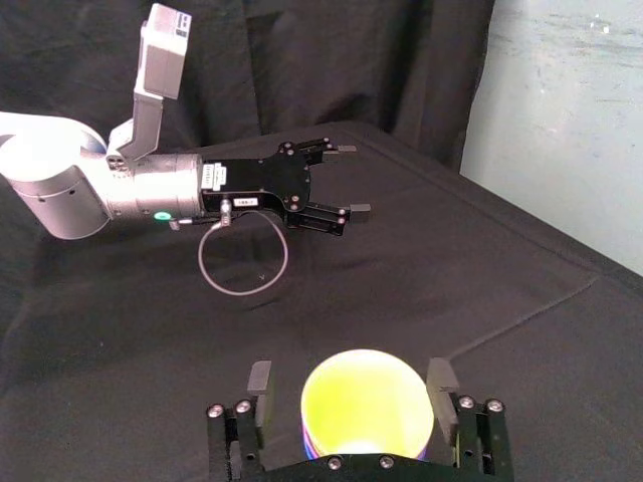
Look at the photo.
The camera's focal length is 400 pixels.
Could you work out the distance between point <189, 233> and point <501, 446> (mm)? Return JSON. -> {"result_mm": 450}
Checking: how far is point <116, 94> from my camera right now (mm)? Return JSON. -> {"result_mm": 683}
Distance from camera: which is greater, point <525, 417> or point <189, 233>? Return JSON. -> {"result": "point <189, 233>"}
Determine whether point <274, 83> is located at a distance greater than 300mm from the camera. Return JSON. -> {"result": true}
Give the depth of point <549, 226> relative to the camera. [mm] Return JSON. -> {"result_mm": 496}
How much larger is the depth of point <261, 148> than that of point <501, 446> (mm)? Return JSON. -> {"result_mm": 593}
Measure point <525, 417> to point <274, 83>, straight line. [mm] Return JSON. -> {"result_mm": 697}
